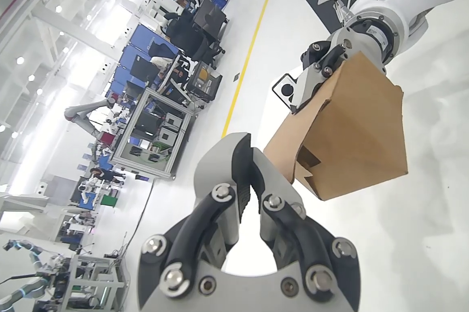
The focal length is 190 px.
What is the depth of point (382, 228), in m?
0.321
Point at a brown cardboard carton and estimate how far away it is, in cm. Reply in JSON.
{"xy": [344, 143], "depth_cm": 14.7}
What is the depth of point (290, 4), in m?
2.372
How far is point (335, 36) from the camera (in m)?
0.194
